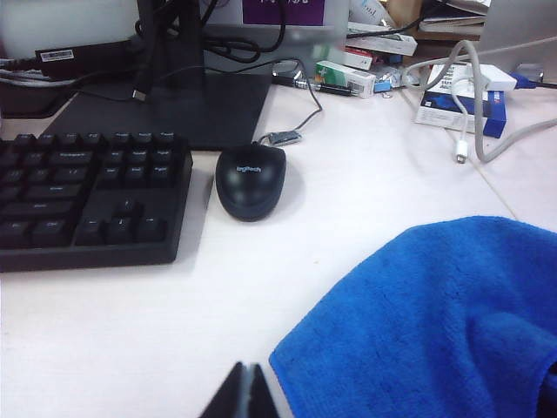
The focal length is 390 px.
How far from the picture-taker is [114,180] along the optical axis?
310 millimetres

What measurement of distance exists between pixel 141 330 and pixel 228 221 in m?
0.114

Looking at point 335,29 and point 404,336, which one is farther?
point 335,29

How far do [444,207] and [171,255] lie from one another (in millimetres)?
236

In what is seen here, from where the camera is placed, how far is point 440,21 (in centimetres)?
62.8

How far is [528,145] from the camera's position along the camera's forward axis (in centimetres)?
44.9

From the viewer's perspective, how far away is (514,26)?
0.573 metres

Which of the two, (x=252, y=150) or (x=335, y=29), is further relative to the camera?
(x=335, y=29)

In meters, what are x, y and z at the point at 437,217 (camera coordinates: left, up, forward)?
(-0.130, -0.006, 0.341)

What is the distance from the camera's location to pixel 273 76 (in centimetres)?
59.0

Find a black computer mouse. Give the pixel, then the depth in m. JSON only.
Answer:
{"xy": [251, 180], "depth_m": 0.325}

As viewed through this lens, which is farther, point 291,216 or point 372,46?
point 372,46

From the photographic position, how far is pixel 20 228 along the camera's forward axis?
0.269 m

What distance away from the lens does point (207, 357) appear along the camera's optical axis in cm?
23.2

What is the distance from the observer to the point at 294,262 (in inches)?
11.60

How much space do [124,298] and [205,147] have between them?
19.9 centimetres

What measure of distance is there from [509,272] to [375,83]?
0.402m

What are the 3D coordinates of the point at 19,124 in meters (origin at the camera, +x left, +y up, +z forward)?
(0.313, 0.100, 0.466)
